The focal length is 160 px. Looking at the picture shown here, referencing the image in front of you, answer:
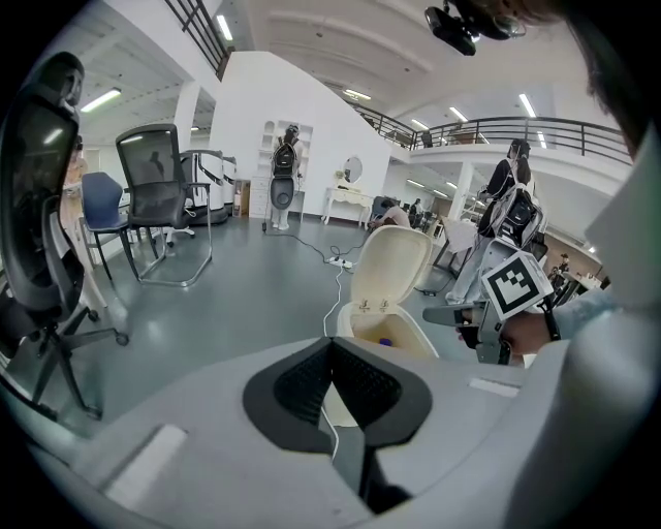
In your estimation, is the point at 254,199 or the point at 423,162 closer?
the point at 254,199

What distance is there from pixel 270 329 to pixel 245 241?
128.2cm

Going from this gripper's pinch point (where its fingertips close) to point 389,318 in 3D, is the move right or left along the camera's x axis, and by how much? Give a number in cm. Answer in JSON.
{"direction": "right", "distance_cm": 17.7}

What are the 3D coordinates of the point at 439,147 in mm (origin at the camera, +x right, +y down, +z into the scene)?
(3197, -3265, 3340)

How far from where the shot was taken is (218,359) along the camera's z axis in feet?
1.72

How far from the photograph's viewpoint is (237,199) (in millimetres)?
2422

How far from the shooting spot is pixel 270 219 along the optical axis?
8.888 ft

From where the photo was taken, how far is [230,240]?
63.89 inches

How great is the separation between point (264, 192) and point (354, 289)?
2.76 m

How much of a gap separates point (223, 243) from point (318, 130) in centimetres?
281.5

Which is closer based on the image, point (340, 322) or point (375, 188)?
point (340, 322)

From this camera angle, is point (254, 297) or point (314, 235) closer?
point (254, 297)

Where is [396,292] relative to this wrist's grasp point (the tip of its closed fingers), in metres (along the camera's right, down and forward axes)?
(0.186, 0.040, 0.312)

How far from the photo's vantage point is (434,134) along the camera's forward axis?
3.96m

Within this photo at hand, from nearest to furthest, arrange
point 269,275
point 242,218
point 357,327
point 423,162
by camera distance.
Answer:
point 357,327
point 269,275
point 242,218
point 423,162

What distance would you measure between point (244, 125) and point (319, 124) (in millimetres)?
1480

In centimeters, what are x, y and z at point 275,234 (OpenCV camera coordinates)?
(-72.8, -36.5, 207.1)

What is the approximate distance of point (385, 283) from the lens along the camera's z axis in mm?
399

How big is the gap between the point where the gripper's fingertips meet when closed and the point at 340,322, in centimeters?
27.6

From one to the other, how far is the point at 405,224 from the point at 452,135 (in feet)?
12.68

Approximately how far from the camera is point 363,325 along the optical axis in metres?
0.44

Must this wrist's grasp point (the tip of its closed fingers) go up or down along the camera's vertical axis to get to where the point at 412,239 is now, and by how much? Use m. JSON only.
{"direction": "up", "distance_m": 0.103}

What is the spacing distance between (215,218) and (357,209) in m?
3.00

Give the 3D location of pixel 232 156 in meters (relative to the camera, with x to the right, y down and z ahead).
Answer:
(-1.846, -2.018, 2.422)

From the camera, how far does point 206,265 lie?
109.4cm

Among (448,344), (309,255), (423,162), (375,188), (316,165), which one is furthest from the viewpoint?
(423,162)

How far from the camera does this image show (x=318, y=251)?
1783 mm
